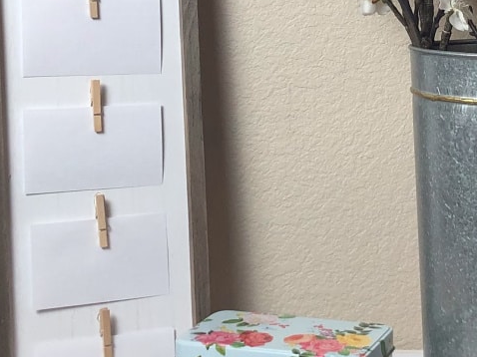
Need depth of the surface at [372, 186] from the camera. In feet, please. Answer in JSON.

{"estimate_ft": 4.8}

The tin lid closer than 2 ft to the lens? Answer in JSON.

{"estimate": false}

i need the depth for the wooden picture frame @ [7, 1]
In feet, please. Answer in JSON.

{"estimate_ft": 4.4}

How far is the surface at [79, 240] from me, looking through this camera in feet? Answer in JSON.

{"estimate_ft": 4.4}

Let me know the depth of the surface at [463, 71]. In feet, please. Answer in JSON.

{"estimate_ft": 3.9}

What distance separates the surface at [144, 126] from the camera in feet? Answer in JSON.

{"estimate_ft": 4.5}

